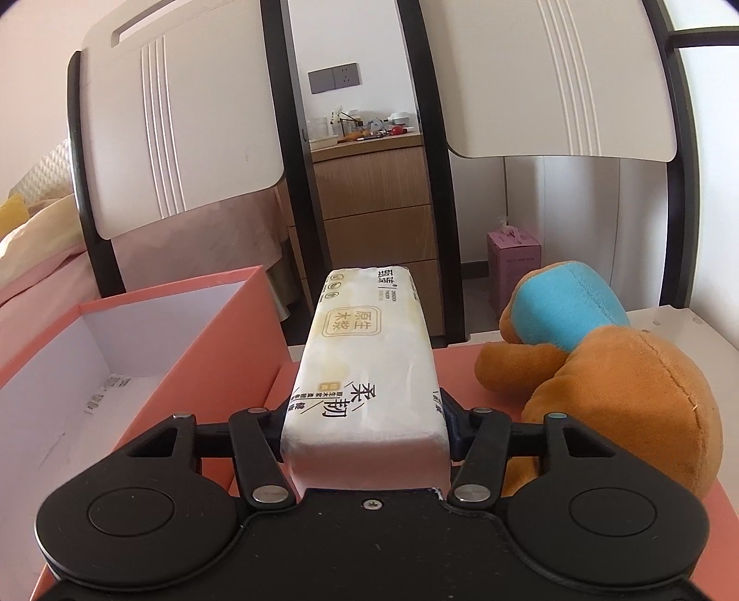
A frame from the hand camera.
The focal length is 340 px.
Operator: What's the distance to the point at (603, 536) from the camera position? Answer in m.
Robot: 0.039
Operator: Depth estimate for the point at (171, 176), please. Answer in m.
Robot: 0.305
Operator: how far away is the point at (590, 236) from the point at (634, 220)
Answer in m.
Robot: 0.169
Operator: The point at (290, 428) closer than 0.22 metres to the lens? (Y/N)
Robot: Y
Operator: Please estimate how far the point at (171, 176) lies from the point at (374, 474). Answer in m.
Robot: 0.362
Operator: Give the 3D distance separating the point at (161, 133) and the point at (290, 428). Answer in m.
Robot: 0.365
